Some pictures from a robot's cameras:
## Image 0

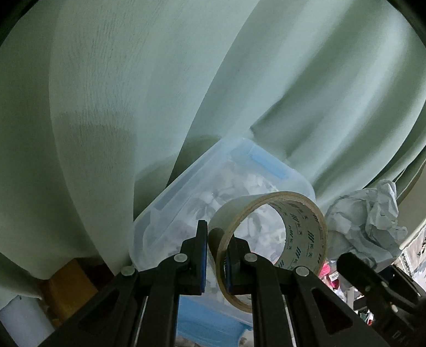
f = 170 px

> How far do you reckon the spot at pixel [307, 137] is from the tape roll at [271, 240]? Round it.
0.28 metres
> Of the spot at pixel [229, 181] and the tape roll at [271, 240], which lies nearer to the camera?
the tape roll at [271, 240]
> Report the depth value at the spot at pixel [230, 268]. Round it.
0.07 metres
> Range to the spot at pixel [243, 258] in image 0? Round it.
0.08 metres
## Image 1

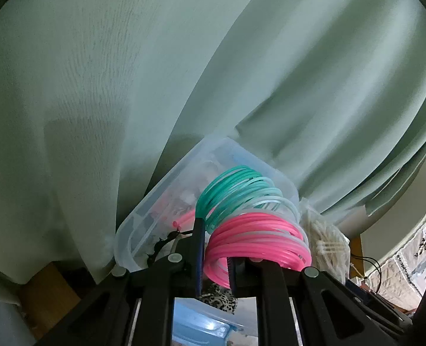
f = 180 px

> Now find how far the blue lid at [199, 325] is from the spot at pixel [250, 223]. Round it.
0.13 metres
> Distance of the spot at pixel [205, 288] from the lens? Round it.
0.21 metres
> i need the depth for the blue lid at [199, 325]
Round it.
0.13 metres
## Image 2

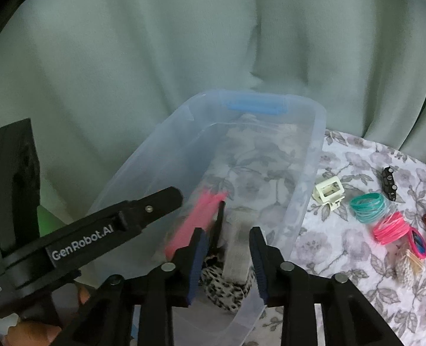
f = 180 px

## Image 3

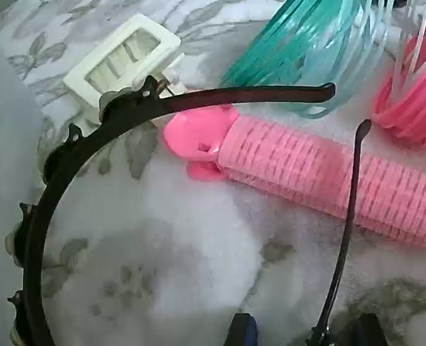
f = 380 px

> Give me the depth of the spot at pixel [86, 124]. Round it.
0.19 metres
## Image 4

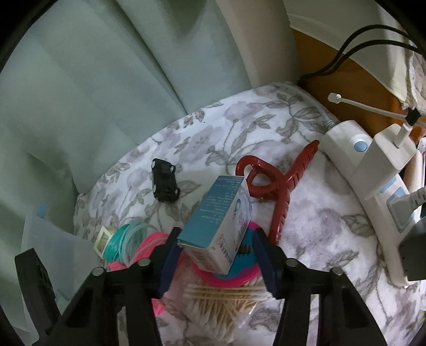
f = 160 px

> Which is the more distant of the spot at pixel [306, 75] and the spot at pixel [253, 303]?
the spot at pixel [306, 75]
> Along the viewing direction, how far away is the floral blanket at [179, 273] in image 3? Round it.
0.13 metres
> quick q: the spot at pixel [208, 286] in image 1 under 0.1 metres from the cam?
no
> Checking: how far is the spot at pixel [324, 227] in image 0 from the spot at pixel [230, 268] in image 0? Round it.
0.08 metres
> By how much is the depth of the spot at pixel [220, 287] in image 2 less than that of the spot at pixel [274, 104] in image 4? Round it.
0.04 metres
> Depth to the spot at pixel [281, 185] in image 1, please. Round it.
0.35 metres
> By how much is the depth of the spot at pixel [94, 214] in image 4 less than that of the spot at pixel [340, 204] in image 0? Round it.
0.13 metres
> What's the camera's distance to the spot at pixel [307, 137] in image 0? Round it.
0.39 metres
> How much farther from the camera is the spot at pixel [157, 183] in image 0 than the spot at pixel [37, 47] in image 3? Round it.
0.11 metres
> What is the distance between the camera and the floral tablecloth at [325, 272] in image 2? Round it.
0.19 metres
